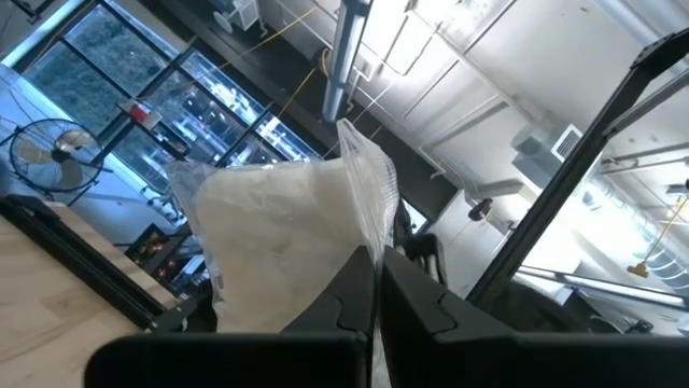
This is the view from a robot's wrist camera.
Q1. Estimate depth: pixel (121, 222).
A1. 10.4 feet

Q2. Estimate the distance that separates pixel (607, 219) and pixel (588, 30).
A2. 5.2 feet

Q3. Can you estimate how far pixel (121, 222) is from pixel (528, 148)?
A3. 11.8 feet

